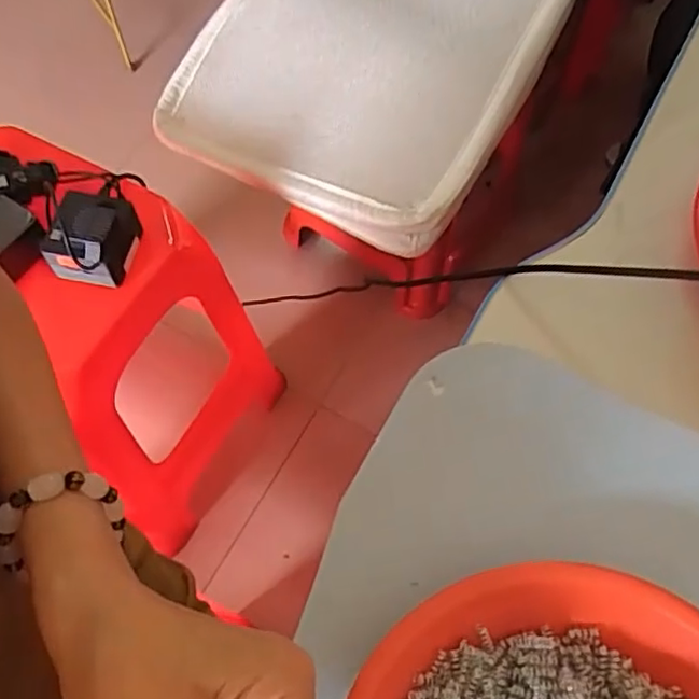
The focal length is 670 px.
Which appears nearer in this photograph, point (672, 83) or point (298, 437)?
point (672, 83)

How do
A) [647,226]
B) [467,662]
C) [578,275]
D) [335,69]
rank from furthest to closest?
[335,69] → [647,226] → [578,275] → [467,662]

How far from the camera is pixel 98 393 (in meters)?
0.688

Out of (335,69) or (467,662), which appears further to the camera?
(335,69)

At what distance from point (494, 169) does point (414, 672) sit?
44.23 inches

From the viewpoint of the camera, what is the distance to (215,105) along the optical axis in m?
0.831

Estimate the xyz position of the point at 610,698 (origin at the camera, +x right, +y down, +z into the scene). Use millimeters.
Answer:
(108, 146, 277)

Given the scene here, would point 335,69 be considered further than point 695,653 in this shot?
Yes

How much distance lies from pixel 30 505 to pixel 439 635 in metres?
0.179

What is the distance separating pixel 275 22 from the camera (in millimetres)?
802

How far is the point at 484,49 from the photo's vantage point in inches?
31.30

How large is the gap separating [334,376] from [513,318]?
0.618 metres

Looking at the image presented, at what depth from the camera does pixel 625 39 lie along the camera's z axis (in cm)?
129.6

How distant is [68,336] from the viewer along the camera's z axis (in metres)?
0.665

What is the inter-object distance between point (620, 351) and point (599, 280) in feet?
0.193

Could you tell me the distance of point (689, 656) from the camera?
0.935 ft

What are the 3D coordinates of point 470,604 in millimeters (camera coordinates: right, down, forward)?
(52, 111, 288)

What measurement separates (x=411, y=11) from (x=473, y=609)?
73.3 centimetres

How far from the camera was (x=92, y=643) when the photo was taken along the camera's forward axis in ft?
0.729

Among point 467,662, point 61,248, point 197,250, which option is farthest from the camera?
point 197,250

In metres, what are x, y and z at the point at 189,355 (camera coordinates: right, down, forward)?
(-0.255, 0.012, 1.047)

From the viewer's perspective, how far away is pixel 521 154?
1.268 m

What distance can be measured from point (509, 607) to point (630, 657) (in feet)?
0.185
